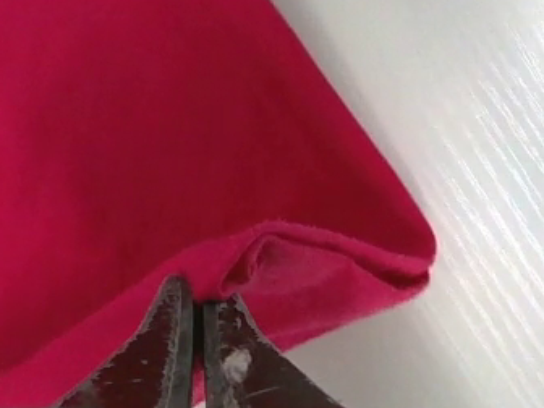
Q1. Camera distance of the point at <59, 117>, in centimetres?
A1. 24.1 centimetres

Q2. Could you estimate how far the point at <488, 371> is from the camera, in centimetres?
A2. 22.4 centimetres

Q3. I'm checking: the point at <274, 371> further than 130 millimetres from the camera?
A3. Nope

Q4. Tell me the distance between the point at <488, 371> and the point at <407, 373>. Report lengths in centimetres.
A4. 2.5 centimetres

